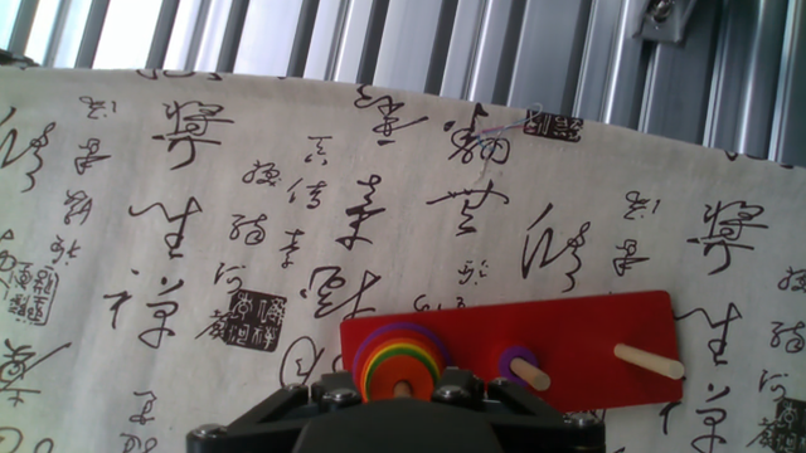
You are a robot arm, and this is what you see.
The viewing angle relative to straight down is 6 deg.
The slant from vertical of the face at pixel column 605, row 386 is 88 deg.
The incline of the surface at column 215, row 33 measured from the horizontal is 0 deg.
